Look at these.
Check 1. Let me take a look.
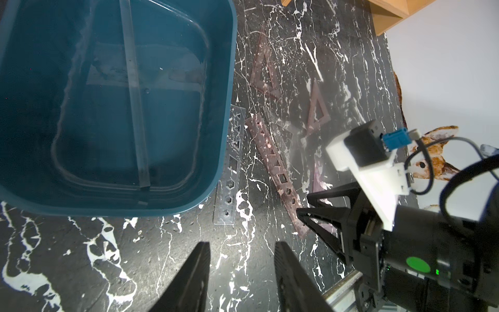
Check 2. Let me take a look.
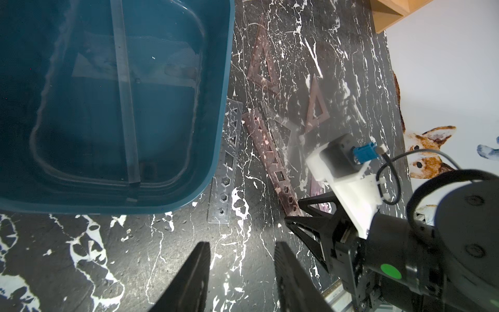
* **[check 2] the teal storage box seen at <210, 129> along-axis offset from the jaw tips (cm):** 11
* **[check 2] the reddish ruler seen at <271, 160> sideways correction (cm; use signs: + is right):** +4
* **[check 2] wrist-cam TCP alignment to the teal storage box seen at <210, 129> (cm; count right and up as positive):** (-3, +3)
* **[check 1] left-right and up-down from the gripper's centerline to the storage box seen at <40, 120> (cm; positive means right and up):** (-18, +4)
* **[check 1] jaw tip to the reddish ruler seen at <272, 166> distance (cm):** 20
